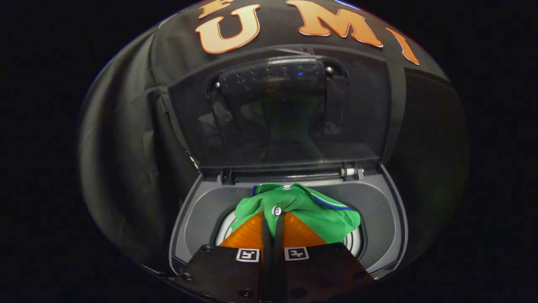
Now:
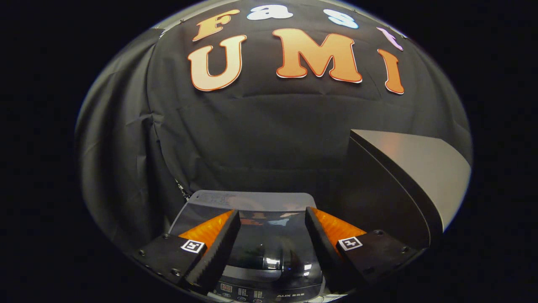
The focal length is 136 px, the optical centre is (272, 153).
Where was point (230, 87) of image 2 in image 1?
[249, 45]
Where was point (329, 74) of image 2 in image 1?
[352, 36]
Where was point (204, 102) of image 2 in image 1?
[217, 66]
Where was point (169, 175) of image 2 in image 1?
[181, 150]
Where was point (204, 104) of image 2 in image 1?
[217, 68]
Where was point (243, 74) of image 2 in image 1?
[262, 32]
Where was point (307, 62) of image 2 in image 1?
[328, 25]
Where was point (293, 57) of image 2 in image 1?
[313, 20]
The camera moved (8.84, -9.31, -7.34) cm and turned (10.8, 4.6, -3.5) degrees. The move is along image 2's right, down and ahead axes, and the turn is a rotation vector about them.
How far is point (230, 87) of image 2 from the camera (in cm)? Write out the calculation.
Match in image 1: (249, 45)
Lens distortion: too large to triangulate
Depth by eye ≈ 50.5 cm
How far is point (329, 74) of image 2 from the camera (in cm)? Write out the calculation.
Match in image 1: (352, 36)
Lens distortion: too large to triangulate
Depth by eye ≈ 42.5 cm
